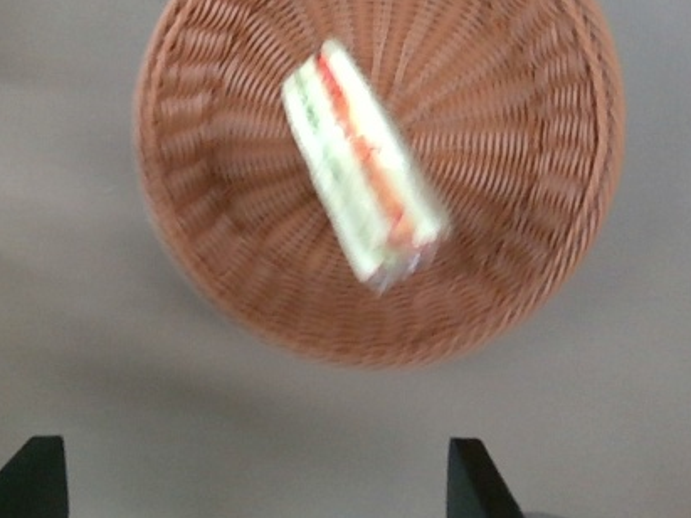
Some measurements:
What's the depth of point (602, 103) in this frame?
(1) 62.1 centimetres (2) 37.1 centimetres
2
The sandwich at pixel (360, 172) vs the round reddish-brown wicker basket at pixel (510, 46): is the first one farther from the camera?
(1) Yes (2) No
2
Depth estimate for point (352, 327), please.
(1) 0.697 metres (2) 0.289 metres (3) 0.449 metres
3
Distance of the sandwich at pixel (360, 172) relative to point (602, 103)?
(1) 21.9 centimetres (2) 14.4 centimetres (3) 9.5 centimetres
2
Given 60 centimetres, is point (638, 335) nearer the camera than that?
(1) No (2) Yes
2
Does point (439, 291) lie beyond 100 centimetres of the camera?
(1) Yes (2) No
2
